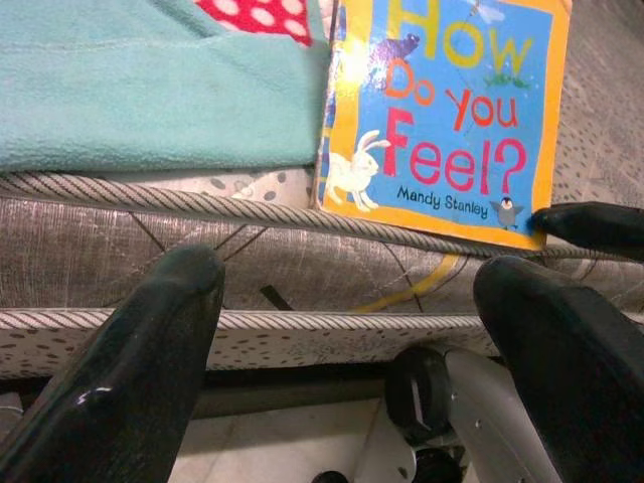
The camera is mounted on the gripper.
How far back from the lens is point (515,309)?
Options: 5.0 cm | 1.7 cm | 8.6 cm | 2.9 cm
8.6 cm
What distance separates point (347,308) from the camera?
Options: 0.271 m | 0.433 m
0.271 m
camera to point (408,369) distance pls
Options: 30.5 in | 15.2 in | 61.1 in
15.2 in
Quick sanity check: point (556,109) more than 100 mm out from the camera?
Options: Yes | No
Yes
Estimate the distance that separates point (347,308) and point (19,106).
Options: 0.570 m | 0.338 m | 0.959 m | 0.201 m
0.201 m
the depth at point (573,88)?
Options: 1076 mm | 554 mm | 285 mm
554 mm
